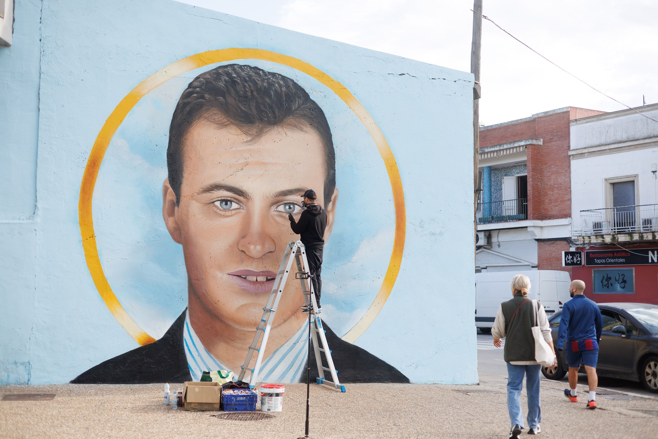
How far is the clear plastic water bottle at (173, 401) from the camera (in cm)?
696.1
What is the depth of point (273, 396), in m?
7.066
